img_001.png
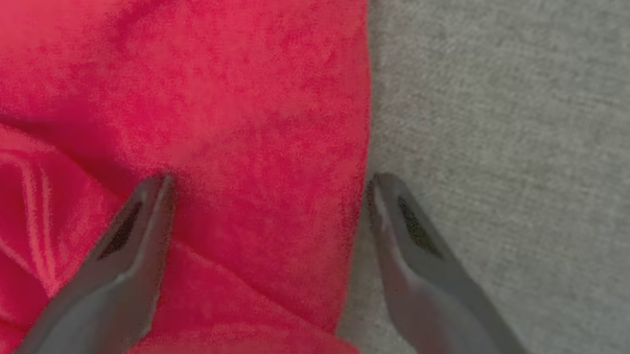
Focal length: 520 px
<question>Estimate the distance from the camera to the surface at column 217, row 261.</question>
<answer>I'd estimate 0.100 m.</answer>
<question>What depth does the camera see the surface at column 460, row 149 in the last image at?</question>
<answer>Its depth is about 0.093 m.</answer>
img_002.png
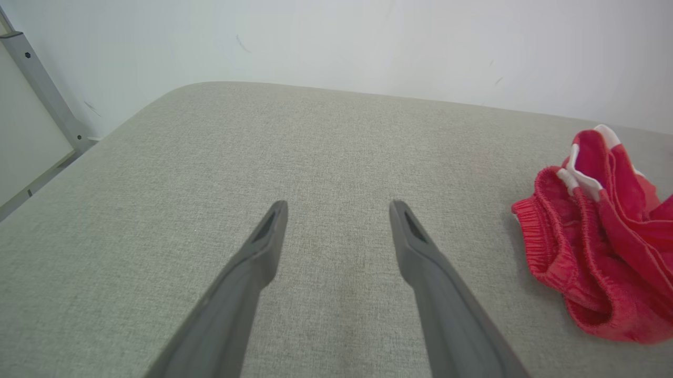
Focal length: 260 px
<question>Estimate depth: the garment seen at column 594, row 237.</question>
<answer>Close to 0.154 m.</answer>
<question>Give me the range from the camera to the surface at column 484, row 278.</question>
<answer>Depth: 0.176 m.</answer>
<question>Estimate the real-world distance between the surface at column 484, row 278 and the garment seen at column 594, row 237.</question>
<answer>Around 0.071 m.</answer>
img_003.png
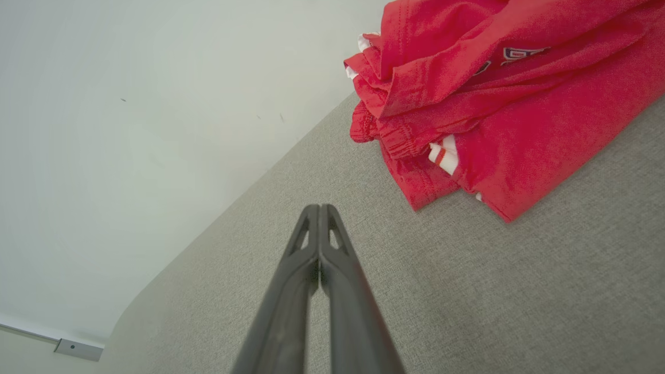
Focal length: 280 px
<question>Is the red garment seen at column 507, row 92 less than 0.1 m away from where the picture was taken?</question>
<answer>no</answer>
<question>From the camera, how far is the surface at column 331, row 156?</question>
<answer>Maybe 0.317 m.</answer>
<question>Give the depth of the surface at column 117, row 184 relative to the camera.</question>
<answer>0.598 m or so.</answer>
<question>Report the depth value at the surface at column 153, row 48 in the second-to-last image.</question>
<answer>Close to 0.542 m.</answer>
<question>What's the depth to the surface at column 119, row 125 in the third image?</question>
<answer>0.526 m, roughly.</answer>
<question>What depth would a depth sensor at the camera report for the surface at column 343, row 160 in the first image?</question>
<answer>It's 0.093 m away.</answer>
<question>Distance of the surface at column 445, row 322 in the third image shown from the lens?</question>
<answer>Around 0.154 m.</answer>
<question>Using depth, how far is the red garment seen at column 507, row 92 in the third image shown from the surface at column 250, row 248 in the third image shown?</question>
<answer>Estimated: 0.285 m.</answer>
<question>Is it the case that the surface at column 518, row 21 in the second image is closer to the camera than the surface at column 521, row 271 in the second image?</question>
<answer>no</answer>
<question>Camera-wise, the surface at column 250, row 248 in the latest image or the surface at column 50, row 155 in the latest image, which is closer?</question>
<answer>That would be the surface at column 250, row 248 in the latest image.</answer>
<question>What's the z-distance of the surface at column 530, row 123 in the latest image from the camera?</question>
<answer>The depth is 0.159 m.</answer>
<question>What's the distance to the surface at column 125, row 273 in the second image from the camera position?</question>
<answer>Its depth is about 0.167 m.</answer>
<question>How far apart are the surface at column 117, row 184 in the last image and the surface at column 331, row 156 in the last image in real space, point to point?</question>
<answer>Estimated: 0.550 m.</answer>
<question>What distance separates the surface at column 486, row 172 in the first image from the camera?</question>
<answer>It's roughly 0.092 m from the lens.</answer>
